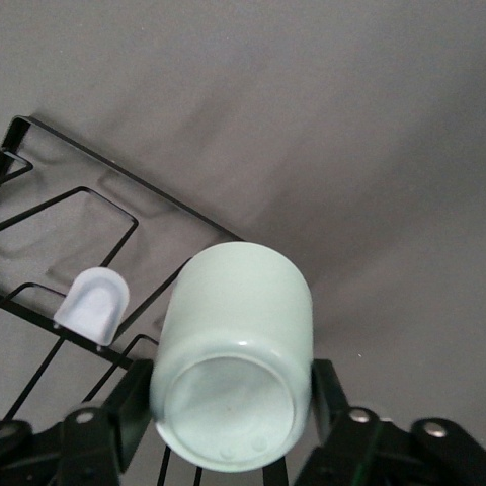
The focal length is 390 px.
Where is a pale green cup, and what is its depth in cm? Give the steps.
Position in the image: (232, 358)
Edge pixels: (159, 345), (311, 369)
Size in pixels = √((311 - 159)² + (369 - 345)²) = 154 px
Physical size ≈ 5.4 cm
Distance from the camera = focal length × physical size / size in pixels = 390 × 5.4 / 154 = 13.7 cm
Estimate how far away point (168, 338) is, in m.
0.139
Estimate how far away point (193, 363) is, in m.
0.127
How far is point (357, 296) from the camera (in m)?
0.301
